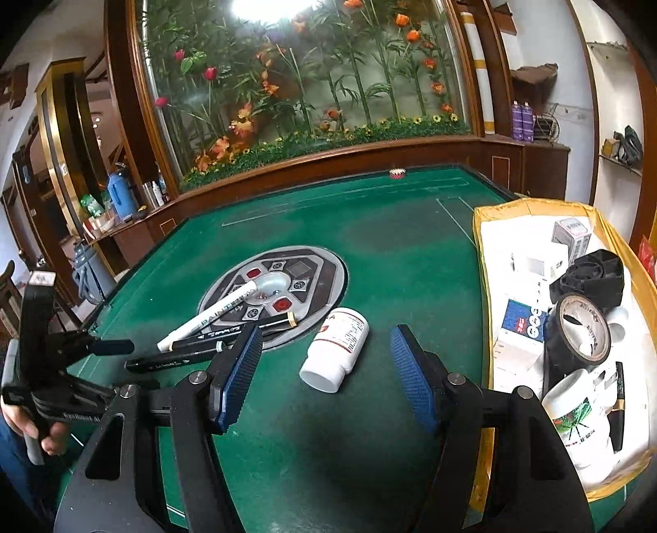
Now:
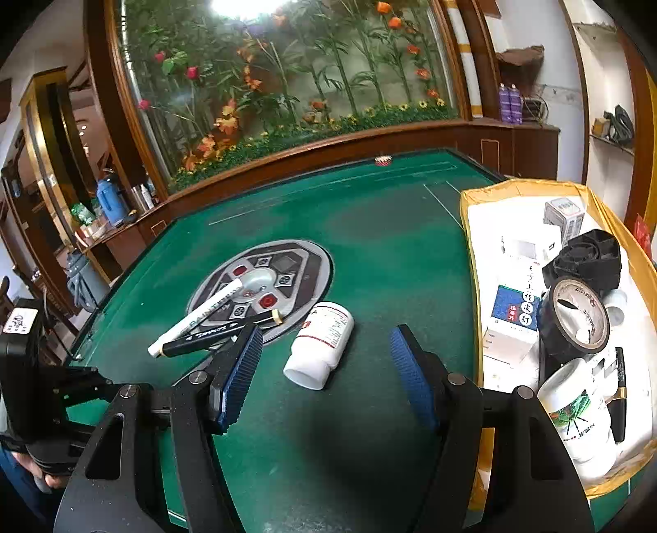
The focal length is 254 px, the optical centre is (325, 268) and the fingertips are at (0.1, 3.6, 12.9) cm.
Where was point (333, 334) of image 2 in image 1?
[350, 339]
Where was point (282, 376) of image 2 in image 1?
[297, 379]
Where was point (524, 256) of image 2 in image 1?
[533, 273]
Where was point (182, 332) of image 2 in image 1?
[192, 331]
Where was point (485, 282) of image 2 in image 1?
[495, 296]
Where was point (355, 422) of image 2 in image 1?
[366, 425]
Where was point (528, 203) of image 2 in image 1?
[538, 222]
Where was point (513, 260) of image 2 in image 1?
[523, 276]
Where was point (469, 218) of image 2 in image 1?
[482, 234]
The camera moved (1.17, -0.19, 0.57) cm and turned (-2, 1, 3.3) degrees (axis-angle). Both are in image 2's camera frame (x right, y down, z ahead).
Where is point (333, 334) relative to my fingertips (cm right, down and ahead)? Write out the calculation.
Same point in image 1: (350, 339)
Lens distortion: small
Corrected for the turn = (350, 339) rotated by (2, -1, -3.3) degrees = (349, 328)
Shift in x = 349 - 333 = 16 px
Pixels from centre = 349 - 325 = 24 px
Depth = (focal length × move right - pixels from centre × move ahead) / shift = (254 × 1.17 - 24 × 0.57) / 16 = (297.18 - 13.68) / 16 = 283.5 / 16 = 17.7 cm
Right of the camera = (x - centre x) × depth / focal length = (333 - 325) × 17.7 / 254 = 0.6 cm
Down from the camera = (y - centre y) × depth / focal length = (334 - 268) × 17.7 / 254 = 4.6 cm
Offset = (right, down, depth) - fingertips = (0.6, 4.6, 17.7) - (0.1, 3.6, 12.9) = (0.5, 1.0, 4.8) cm
Between the fingers? no
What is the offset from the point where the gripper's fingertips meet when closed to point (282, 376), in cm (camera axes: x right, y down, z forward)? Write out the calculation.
Same point in image 1: (297, 379)
Lens distortion: small
Corrected for the turn = (297, 379) rotated by (2, -1, -3.3) degrees = (299, 370)
Shift in x = 299 - 282 = 17 px
Pixels from centre = 299 - 325 = -26 px
Depth = (focal length × move right - pixels from centre × move ahead) / shift = (254 × 1.17 - (-26) × 0.57) / 17 = (297.18 - (-14.82)) / 17 = 312 / 17 = 18.4 cm
Right of the camera ≈ -3.3 cm
Down from the camera ≈ 8.5 cm
Offset = (right, down, depth) - fingertips = (-3.3, 8.5, 18.4) - (0.1, 3.6, 12.9) = (-3.4, 4.9, 5.5) cm
Between the fingers? no
